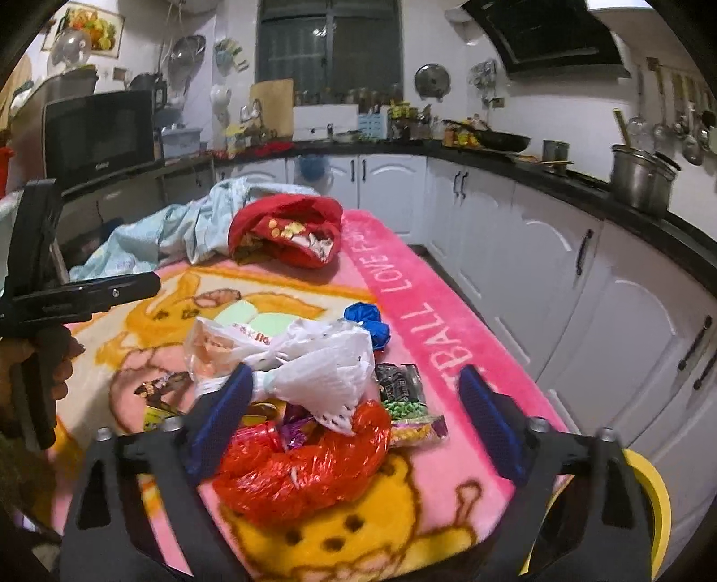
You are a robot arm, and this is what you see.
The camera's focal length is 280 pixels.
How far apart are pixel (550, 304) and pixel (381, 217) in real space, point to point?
approx. 1179 millimetres
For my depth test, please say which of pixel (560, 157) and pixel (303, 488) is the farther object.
pixel (560, 157)
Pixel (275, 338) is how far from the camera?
approx. 228 millimetres
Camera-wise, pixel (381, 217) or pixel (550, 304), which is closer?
pixel (550, 304)
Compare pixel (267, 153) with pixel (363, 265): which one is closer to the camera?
pixel (363, 265)
